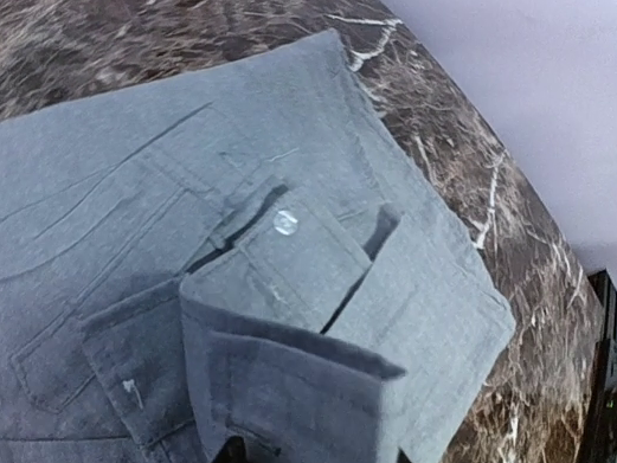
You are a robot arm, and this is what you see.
please estimate depth for pixel (188, 150)
A rough figure will do. -> about 18 centimeters
Along the viewing direction, how far away is pixel (65, 123)? A rough figure will do. -> about 15 centimeters
Is the distance from the camera to pixel (438, 101) smaller than the distance from the camera to pixel (237, 4)? Write 1 for yes and 0 for no. -> 0
